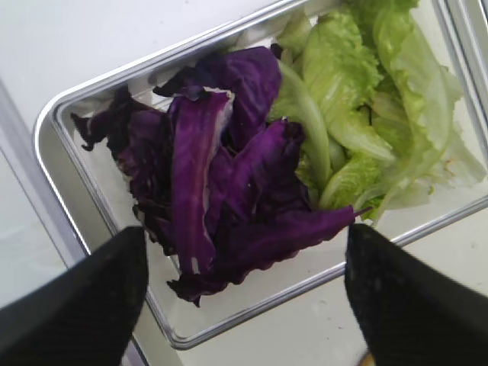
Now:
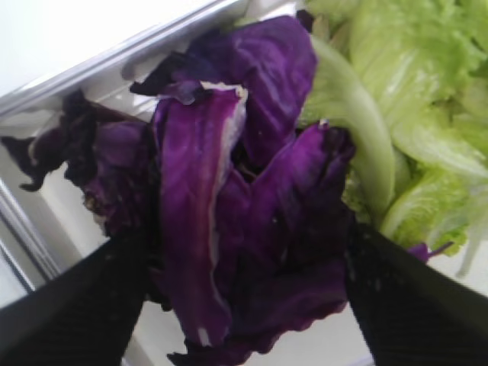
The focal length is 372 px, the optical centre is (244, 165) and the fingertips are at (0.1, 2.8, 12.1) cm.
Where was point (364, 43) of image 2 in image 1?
[310, 67]
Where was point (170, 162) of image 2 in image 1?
[180, 137]
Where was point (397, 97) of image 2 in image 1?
[332, 103]
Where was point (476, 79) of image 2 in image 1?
[379, 93]
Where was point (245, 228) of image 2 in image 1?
[228, 188]
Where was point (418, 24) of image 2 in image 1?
[342, 55]
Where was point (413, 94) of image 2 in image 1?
[341, 101]
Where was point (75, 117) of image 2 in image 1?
[120, 103]
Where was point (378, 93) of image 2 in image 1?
[320, 100]
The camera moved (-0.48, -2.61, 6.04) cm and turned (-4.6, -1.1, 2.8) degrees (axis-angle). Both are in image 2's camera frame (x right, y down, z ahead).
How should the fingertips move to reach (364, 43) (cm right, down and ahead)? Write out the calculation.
Same point in image 1: (310, 67)
Lens distortion: small
With the camera's turn undone = (310, 67) rotated by (4.6, 1.1, -2.8) degrees = (313, 30)
Disparity in x = 313 − 364 = -51 px
Pixels from centre = 313 − 244 = 69 px
Depth = (focal length × move right − pixels from centre × move ahead) / disparity = (372 × (-0.48) − 69 × 6.04) / (-51) = (-178.56 − 416.76) / (-51) = -595.32 / (-51) = 11.7 cm
Right of the camera = (x − centre x) × depth / focal length = (364 − 244) × 11.7 / 372 = 3.8 cm
Down from the camera = (y − centre y) × depth / focal length = (43 − 165) × 11.7 / 372 = -3.8 cm
From the fingertips = (right, down, depth) − fingertips = (3.8, -3.8, 11.7) − (0.1, 2.8, 12.1) = (3.7, -6.6, -0.4) cm
Between the fingers? no
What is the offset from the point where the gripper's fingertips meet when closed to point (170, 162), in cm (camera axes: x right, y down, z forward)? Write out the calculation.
Same point in image 1: (180, 137)
Lens distortion: small
With the camera's turn undone = (180, 137) rotated by (4.6, 1.1, -2.8) degrees = (185, 110)
Disparity in y = 110 − 162 = -52 px
Pixels from centre = 110 − 165 = -55 px
Depth = (focal length × move down − pixels from centre × move ahead) / disparity = (372 × (-2.61) − (-55) × 6.04) / (-52) = (-970.92 − (-332.2)) / (-52) = -638.72 / (-52) = 12.3 cm
Right of the camera = (x − centre x) × depth / focal length = (170 − 244) × 12.3 / 372 = -2.4 cm
Down from the camera = (y − centre y) × depth / focal length = (162 − 165) × 12.3 / 372 = -0.1 cm
From the fingertips = (right, down, depth) − fingertips = (-2.4, -0.1, 12.3) − (0.1, 2.8, 12.1) = (-2.5, -2.9, 0.2) cm
Between the fingers? no
